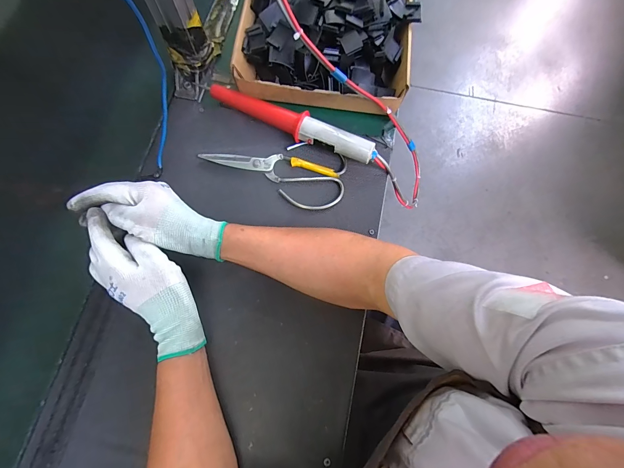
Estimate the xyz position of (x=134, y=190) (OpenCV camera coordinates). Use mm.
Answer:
(-200, -49, 338)

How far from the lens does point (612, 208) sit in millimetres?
1306

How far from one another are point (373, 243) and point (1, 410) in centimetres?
47.2

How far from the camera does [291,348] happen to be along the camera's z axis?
37.2 centimetres

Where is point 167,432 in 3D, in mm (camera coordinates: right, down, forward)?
(-142, 196, 296)

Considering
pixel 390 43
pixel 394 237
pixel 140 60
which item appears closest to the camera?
pixel 390 43

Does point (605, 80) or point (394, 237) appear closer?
point (394, 237)

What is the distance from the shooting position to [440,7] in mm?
1541

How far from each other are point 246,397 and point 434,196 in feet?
3.766

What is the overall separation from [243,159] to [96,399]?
34.6 cm

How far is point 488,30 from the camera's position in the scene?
1580 millimetres

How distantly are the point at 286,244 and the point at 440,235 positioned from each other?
103.9 cm

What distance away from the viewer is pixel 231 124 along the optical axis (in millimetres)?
455

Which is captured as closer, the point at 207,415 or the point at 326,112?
the point at 207,415

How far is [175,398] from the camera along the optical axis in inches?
12.01

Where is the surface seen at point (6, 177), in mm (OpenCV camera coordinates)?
(-432, -80, 425)

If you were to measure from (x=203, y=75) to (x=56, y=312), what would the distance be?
0.382m

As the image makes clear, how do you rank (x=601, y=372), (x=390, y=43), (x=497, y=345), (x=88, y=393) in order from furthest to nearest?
(x=390, y=43) > (x=88, y=393) > (x=497, y=345) > (x=601, y=372)

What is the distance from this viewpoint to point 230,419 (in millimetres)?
348

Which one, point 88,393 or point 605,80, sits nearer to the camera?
point 88,393

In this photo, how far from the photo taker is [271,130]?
1.467ft

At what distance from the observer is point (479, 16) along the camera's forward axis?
1604 millimetres

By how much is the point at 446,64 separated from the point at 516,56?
0.390 metres
